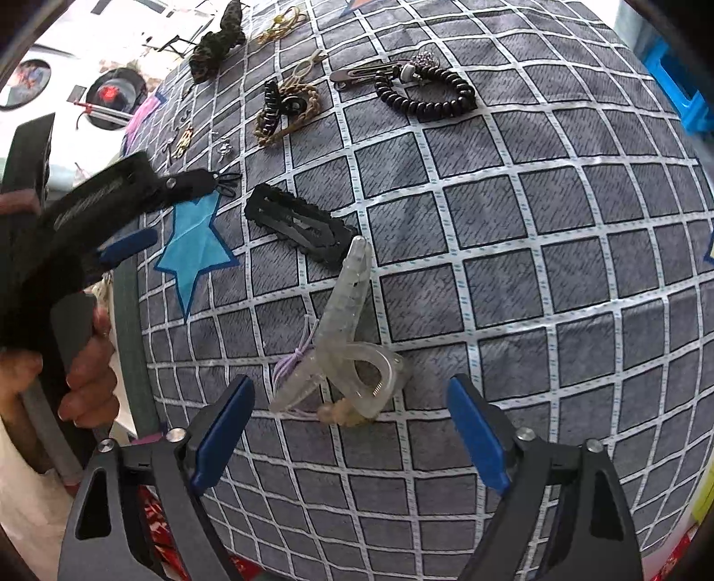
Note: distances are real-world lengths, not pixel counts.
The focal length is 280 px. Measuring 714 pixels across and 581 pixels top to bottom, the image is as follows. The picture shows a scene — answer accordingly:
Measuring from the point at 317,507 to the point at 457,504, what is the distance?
0.336ft

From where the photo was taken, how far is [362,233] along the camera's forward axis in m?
0.15

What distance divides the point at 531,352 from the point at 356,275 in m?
0.10

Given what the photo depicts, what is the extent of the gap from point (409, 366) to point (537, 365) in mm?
68

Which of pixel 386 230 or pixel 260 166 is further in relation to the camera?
pixel 260 166

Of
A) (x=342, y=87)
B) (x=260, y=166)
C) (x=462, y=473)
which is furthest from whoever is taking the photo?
(x=260, y=166)

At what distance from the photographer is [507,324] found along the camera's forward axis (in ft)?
0.39

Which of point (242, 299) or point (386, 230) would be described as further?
point (242, 299)

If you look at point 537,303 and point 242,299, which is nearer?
point 537,303

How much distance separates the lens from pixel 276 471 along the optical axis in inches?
7.03

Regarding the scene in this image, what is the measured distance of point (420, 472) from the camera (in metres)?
0.14

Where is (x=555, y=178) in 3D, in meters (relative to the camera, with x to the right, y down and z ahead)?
(0.108, -0.066, 0.103)

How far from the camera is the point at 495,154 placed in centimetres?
11.5

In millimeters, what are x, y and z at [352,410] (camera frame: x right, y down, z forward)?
(2, 57, 142)

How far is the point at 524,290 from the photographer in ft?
0.38

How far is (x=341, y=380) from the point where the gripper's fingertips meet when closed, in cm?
0.5

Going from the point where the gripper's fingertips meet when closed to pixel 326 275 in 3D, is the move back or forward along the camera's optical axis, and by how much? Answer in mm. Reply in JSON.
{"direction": "forward", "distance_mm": 26}

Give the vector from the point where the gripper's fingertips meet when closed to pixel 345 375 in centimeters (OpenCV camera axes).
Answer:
(-0.3, -0.3, 0.1)

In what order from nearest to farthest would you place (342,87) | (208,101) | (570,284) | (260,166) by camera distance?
1. (570,284)
2. (342,87)
3. (260,166)
4. (208,101)

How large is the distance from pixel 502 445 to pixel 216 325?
200 millimetres

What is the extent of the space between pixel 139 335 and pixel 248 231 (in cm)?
21.6

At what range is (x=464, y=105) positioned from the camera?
0.11 meters

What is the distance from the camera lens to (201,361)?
0.21 metres

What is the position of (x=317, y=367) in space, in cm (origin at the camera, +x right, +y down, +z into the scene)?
(-1.5, 3.0, 13.0)

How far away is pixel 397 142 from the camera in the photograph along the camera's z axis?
13.6 centimetres

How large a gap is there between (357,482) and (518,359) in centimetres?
12.3

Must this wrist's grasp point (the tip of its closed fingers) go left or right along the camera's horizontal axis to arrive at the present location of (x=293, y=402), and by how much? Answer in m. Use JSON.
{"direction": "left", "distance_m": 0.035}
